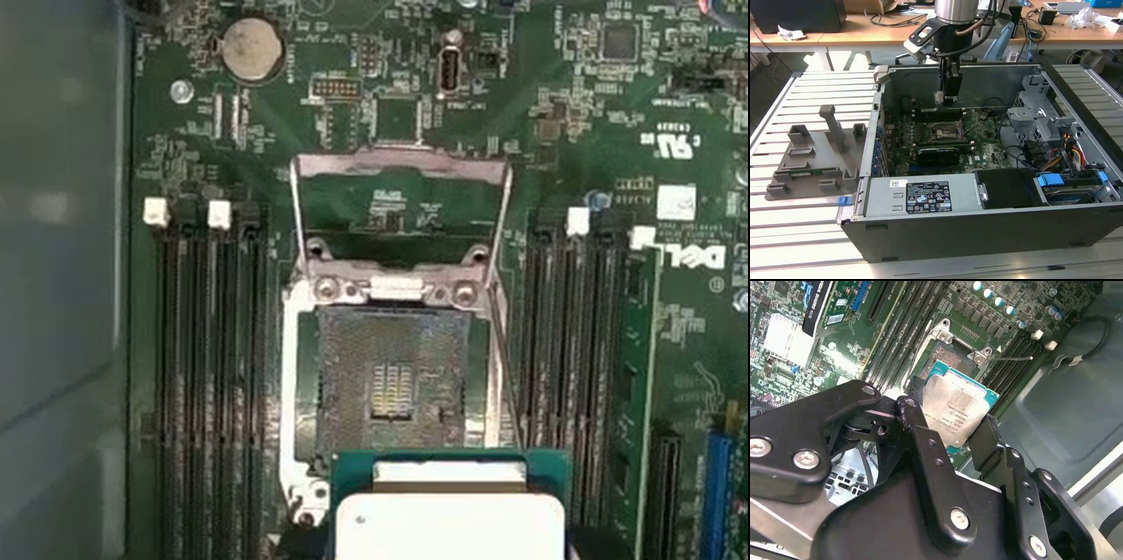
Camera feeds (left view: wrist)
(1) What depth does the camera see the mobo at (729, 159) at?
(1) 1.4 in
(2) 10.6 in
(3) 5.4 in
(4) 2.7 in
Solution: (2)
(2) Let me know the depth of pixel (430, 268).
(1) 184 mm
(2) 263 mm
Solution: (2)
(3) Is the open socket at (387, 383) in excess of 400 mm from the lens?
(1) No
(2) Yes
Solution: (1)
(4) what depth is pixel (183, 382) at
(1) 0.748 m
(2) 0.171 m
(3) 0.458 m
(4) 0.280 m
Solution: (4)
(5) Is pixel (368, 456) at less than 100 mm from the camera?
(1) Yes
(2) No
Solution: (2)
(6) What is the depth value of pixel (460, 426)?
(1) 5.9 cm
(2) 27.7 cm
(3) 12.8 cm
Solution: (2)
